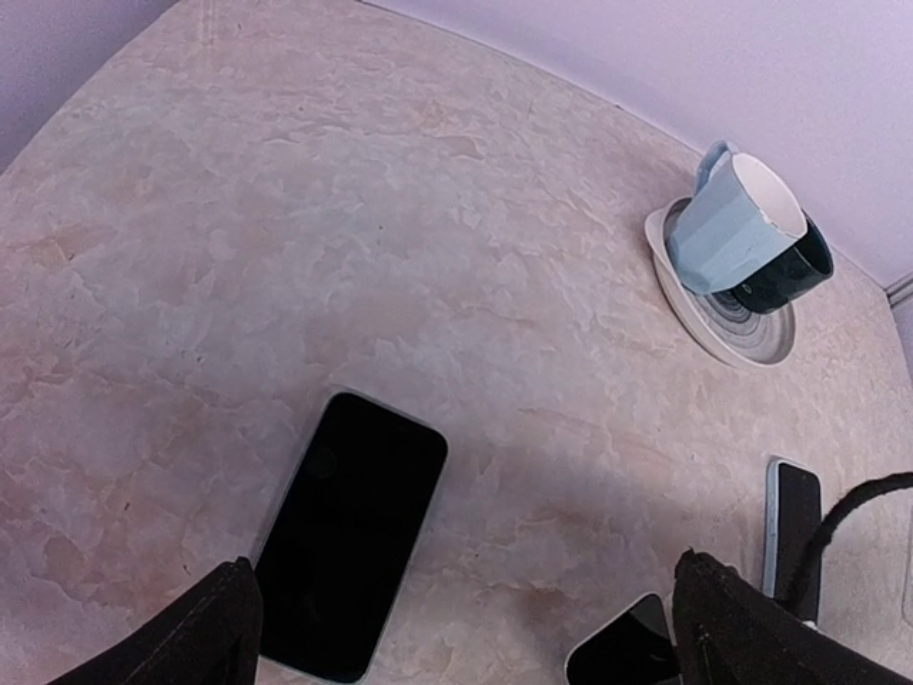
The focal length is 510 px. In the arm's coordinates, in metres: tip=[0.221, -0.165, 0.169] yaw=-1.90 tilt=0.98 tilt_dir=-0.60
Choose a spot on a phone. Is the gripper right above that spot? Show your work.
Phone: at (337, 550)
Where the gripper would land: (349, 584)
Gap right in the image ~ -0.007 m
Gap up in the image ~ 0.018 m
Image right, in the arm's axes = (cos(yaw), sin(yaw)) = (cos(-1.90), sin(-1.90)) = (-0.323, -0.946)
Image up, in the arm's axes = (-sin(yaw), cos(yaw)) = (0.946, -0.323)
Move = gap right * image right + gap up * image up = -0.007 * (-0.323, -0.946) + 0.018 * (0.946, -0.323) = (0.019, 0.001) m
New position = tip + move = (0.221, -0.165) + (0.019, 0.001) = (0.240, -0.164) m
Distance to move = sqrt(0.019**2 + 0.001**2) = 0.019 m
Lined up (within 0.02 m)? 0.019 < 0.02, so yes
